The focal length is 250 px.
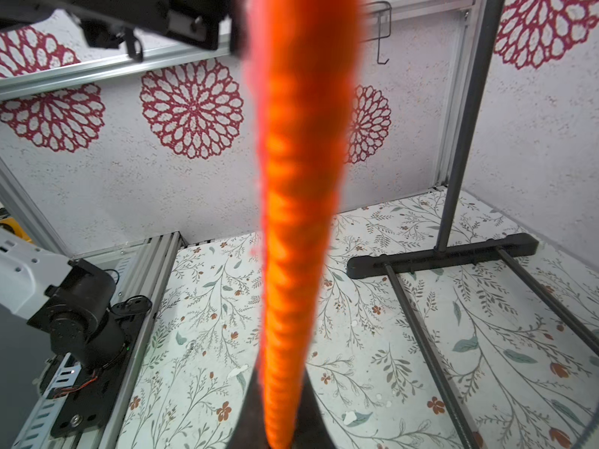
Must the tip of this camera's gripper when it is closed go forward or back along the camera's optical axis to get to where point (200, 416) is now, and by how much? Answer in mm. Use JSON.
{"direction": "forward", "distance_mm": 216}

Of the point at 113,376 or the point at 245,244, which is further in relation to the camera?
the point at 245,244

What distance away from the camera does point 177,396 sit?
332mm

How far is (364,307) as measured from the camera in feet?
1.361

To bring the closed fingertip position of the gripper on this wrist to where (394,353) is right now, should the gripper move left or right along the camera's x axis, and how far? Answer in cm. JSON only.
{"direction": "right", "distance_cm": 13.4}

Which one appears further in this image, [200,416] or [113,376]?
[113,376]

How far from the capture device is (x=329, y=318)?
1.326ft

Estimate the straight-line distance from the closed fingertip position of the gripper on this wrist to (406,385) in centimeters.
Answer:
29.8

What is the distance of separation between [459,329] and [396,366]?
109 millimetres

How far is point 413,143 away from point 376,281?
39.8 centimetres

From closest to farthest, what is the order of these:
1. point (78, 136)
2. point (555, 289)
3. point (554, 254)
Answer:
point (555, 289), point (554, 254), point (78, 136)

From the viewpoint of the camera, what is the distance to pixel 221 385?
0.339 meters

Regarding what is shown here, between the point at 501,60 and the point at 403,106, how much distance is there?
0.183 meters

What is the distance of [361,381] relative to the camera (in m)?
0.331

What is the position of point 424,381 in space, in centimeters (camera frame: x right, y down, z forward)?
(15.1, 17.9, 32.5)

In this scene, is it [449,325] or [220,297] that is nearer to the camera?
[449,325]

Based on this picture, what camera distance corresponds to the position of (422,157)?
703 millimetres

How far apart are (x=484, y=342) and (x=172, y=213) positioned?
25.95 inches

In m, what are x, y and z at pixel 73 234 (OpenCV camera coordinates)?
(-0.582, 0.024, 0.597)

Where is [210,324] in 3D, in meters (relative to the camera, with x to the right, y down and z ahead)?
(-0.152, 0.158, 0.415)

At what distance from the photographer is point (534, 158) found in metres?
0.509

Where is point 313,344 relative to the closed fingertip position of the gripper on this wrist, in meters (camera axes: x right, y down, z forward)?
(0.026, 0.114, 0.278)

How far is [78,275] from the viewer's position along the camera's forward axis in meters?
0.312

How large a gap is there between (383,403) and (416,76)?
2.001ft

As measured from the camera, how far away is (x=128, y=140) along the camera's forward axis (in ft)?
1.708

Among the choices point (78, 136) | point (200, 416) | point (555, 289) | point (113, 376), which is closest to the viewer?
point (200, 416)

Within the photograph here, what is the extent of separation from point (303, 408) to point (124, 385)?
41.7cm
